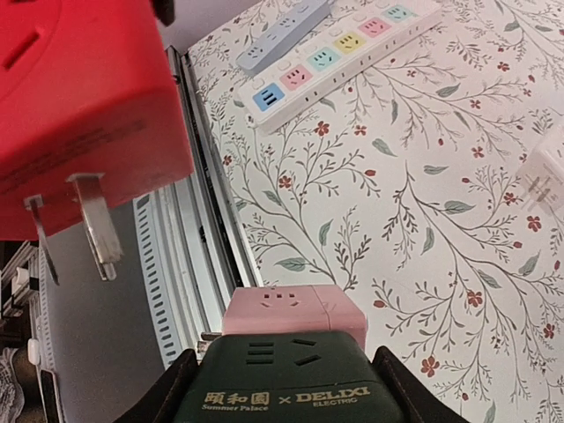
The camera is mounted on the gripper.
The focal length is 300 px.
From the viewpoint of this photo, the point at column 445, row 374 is 8.5 inches away.
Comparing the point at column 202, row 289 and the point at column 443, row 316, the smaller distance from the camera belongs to the point at column 443, row 316.
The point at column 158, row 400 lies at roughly 2.4 inches from the camera.
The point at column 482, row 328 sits 8.5 inches from the camera.
